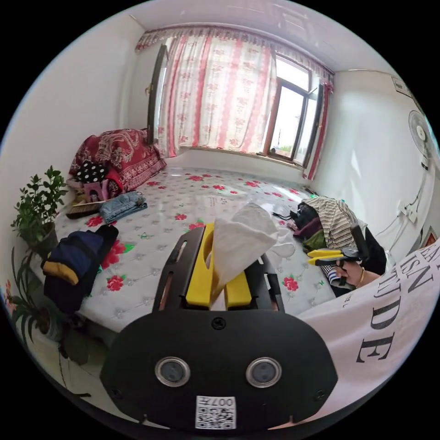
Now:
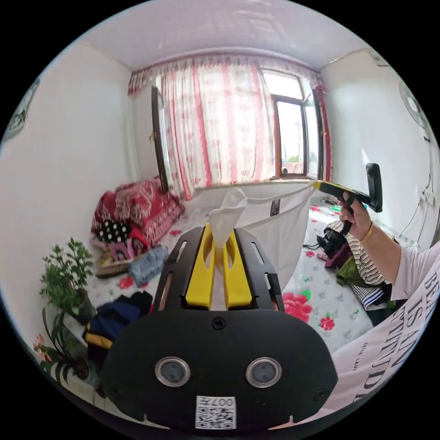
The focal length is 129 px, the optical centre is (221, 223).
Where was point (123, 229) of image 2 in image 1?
[101, 170]
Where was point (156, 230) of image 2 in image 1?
[134, 178]
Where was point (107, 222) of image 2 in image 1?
[86, 164]
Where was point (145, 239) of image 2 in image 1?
[120, 182]
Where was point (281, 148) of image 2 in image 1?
[274, 128]
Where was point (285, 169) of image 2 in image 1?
[274, 149]
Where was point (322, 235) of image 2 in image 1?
[296, 211]
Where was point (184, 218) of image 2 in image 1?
[163, 173]
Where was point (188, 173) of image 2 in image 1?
[176, 130]
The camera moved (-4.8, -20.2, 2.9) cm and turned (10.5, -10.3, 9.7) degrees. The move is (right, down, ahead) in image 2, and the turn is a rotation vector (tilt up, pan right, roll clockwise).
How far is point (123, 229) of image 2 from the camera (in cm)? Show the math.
Same point in image 1: (101, 170)
Lens distortion: too large to triangulate
Depth by eye ≈ 113.7 cm
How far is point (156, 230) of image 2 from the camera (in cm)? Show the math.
Same point in image 1: (134, 178)
Lens distortion: too large to triangulate
Depth by eye ≈ 145.3 cm
